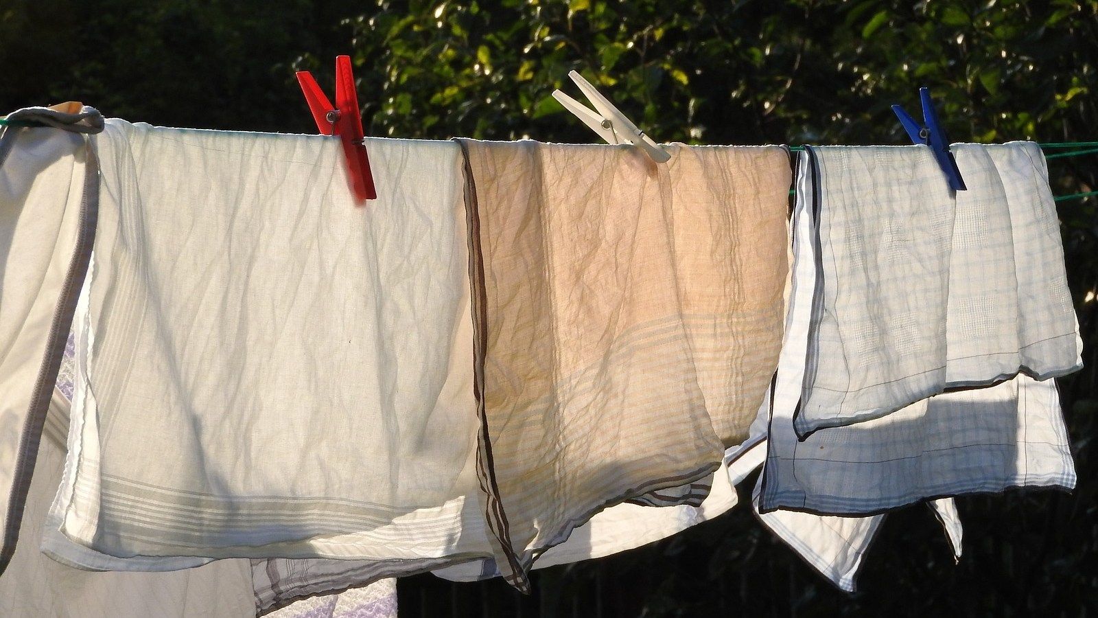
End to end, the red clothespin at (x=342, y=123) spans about 7.1 centimetres.
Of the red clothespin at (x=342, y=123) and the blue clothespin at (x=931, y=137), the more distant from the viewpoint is the blue clothespin.
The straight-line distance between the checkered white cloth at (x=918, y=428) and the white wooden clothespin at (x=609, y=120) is 29.2 centimetres.
